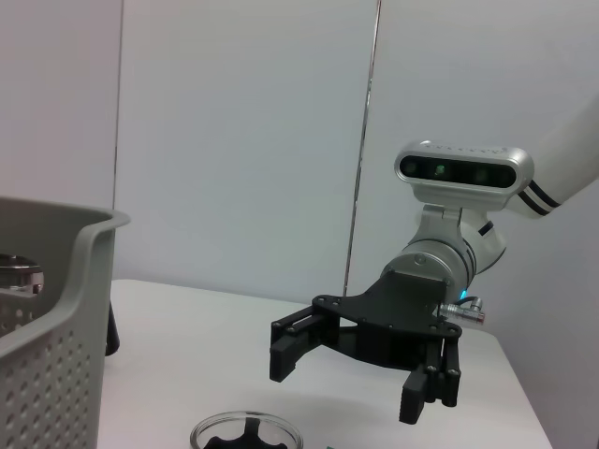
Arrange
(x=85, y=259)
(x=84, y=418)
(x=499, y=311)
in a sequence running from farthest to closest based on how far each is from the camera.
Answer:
(x=499, y=311), (x=84, y=418), (x=85, y=259)

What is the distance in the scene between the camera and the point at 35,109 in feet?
2.263

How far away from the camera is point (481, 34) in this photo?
0.801 meters

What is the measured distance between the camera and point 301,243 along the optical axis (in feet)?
2.923

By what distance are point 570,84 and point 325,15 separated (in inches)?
14.00

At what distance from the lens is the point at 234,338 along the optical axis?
2.304 feet

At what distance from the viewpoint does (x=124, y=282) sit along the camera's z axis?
90.2 cm

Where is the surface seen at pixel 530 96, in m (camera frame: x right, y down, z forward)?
(0.328, -0.183, 0.798)

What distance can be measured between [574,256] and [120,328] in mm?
616

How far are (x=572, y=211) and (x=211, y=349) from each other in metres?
0.523

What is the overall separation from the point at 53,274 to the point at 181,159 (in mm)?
563

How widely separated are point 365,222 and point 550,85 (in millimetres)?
317

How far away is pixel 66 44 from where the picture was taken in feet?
2.445

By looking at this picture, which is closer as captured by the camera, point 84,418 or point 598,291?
point 84,418

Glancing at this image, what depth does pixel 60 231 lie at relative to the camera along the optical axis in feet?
1.173

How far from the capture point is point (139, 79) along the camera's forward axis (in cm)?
90.0

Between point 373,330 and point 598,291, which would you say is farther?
point 598,291

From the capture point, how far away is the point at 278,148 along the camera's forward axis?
34.65 inches

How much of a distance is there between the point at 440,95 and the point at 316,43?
0.197m

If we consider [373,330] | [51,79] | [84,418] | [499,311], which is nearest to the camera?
[84,418]

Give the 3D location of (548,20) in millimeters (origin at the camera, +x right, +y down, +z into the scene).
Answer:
(346, -283, 781)

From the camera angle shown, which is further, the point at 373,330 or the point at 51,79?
the point at 51,79

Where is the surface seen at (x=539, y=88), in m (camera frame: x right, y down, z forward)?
(0.339, -0.194, 0.794)
